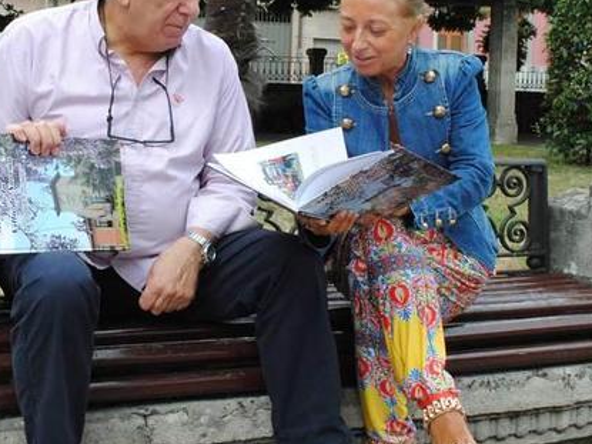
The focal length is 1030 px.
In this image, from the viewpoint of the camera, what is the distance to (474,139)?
3.28 m

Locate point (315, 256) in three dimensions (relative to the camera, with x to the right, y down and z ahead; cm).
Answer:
(5, 9, 288)

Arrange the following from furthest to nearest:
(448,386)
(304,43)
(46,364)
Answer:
(304,43), (448,386), (46,364)

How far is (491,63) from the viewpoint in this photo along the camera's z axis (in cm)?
2043

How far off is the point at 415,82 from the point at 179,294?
41.1 inches

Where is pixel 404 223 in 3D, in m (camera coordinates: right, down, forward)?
(0.33, 0.00, 3.21)

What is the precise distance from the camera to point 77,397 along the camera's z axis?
2.52 metres

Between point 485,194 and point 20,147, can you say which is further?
point 485,194

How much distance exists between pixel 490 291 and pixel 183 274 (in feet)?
4.73

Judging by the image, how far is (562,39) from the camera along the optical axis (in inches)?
519

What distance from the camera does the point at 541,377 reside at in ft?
11.2

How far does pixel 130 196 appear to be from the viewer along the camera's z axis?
288cm

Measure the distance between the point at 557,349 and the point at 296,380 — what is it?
3.44ft

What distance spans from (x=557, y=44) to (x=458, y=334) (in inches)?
422

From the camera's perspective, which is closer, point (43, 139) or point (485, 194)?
point (43, 139)

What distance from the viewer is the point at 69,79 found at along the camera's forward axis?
289cm

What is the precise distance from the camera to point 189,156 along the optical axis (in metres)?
2.98

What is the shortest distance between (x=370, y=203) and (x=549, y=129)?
1116 cm

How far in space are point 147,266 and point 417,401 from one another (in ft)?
2.75

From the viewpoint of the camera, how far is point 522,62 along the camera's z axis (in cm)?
2571

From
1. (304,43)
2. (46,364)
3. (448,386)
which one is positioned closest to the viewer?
(46,364)

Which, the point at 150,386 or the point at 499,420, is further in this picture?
the point at 499,420

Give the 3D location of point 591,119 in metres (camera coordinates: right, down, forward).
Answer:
(3.48, -1.22, 12.73)
